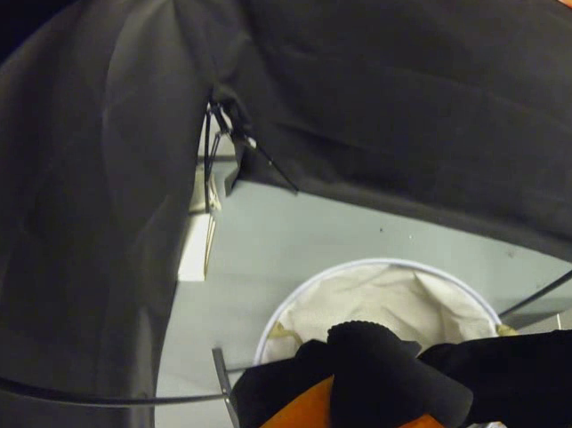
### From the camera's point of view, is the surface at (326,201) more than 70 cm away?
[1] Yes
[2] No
[1]

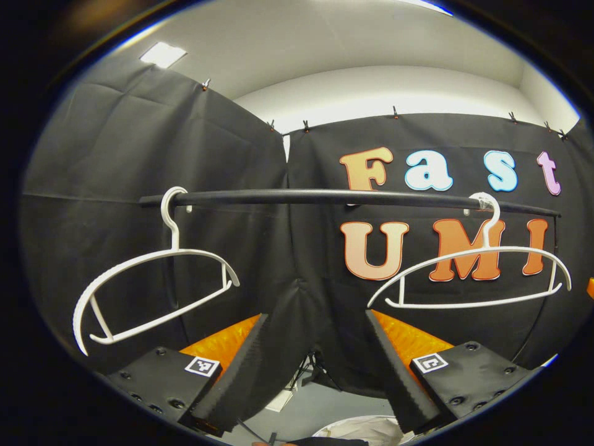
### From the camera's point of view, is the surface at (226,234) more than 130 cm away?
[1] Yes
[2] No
[2]

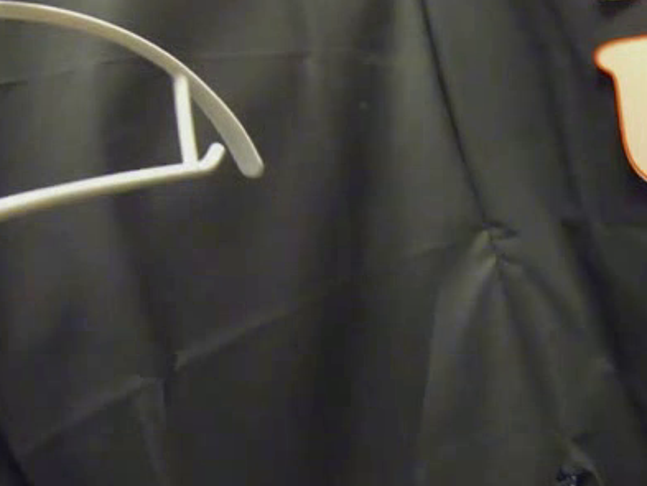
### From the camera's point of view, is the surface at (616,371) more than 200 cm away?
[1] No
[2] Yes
[1]

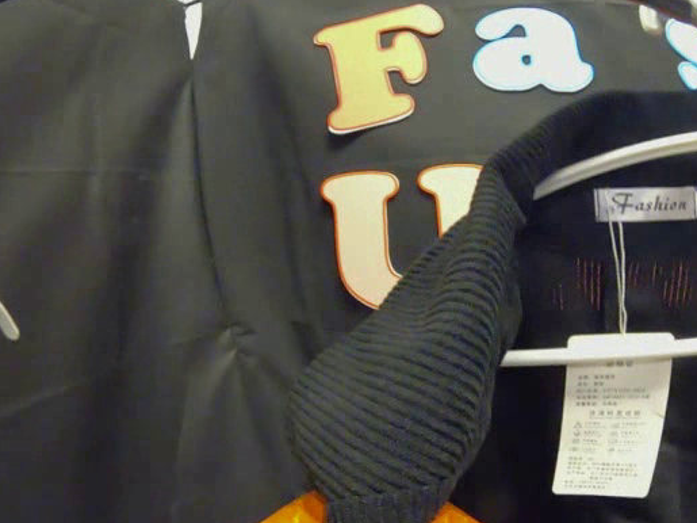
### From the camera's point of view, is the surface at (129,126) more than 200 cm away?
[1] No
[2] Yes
[1]

